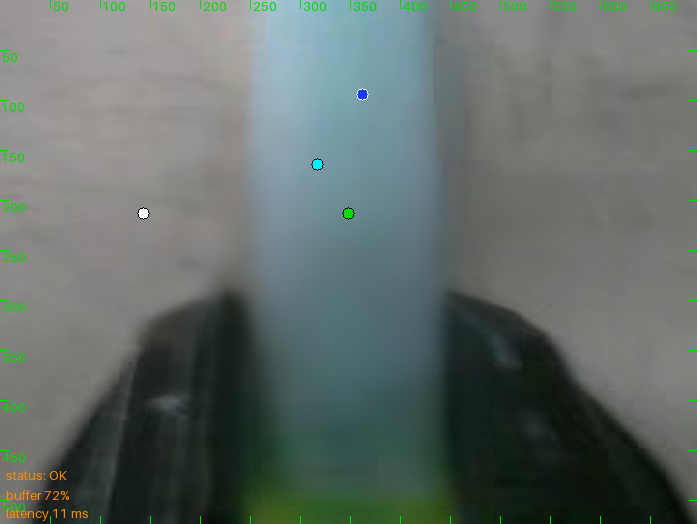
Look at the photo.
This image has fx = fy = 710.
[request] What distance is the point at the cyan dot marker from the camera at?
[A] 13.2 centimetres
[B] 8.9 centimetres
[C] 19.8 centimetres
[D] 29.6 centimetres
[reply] [B]
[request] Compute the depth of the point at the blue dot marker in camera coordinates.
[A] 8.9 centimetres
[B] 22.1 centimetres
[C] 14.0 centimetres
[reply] [A]
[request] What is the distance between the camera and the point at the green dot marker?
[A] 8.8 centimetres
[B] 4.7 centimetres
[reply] [A]
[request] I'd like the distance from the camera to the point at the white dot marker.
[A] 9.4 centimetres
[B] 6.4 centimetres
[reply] [A]
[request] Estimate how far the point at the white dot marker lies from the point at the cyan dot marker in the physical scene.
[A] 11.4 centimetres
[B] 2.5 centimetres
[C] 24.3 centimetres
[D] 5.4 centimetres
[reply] [B]
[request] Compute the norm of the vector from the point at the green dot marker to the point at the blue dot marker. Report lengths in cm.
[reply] 1.5 centimetres.
